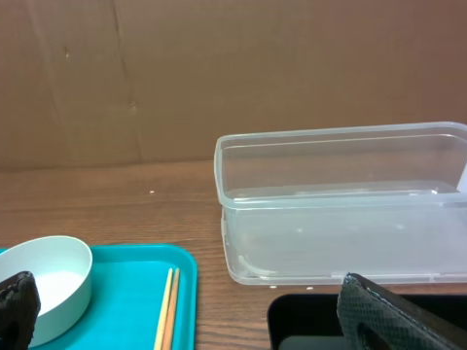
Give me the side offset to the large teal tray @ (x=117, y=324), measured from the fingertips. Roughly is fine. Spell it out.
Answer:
Left: seven centimetres.
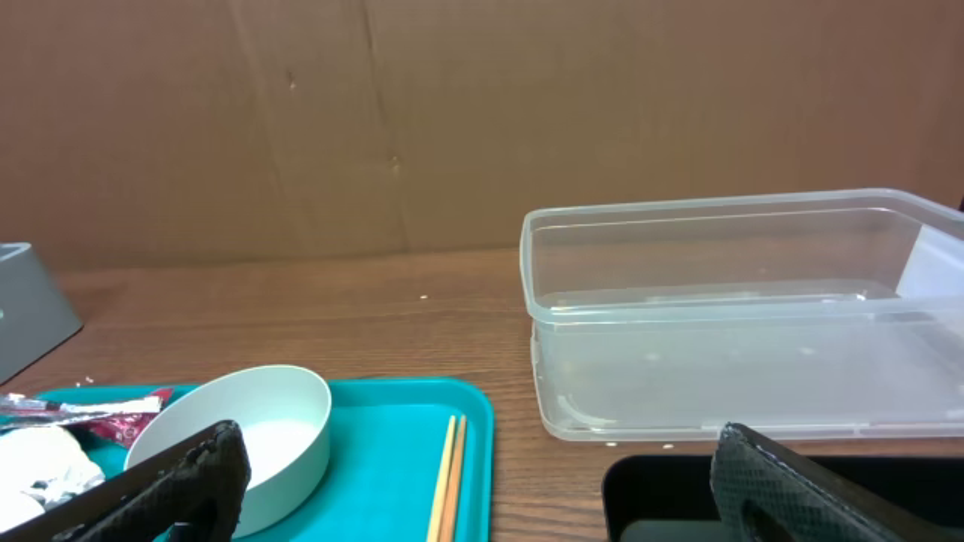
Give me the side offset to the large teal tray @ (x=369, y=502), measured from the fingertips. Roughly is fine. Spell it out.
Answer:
Left: seven centimetres.
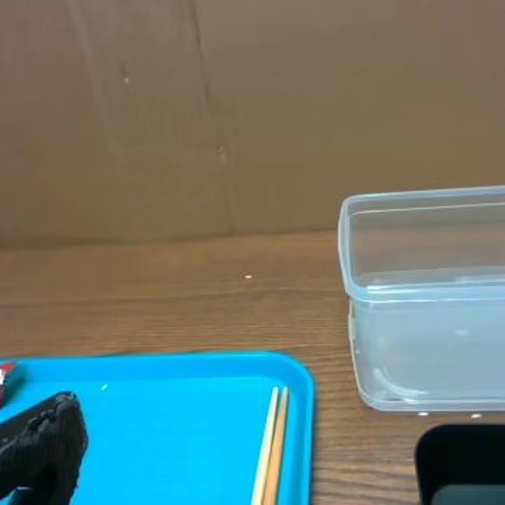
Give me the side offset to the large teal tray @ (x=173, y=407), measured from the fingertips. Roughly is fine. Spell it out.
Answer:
Left: ten centimetres.
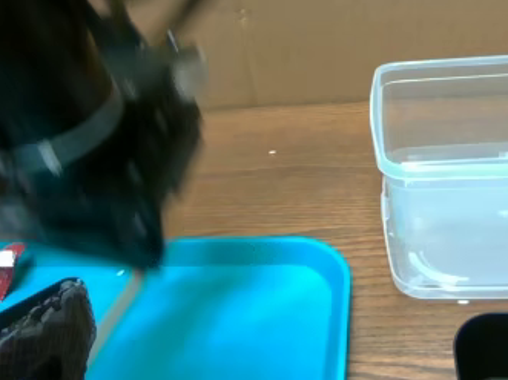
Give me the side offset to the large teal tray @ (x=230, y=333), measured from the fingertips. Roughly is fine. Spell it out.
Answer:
Left: six centimetres.
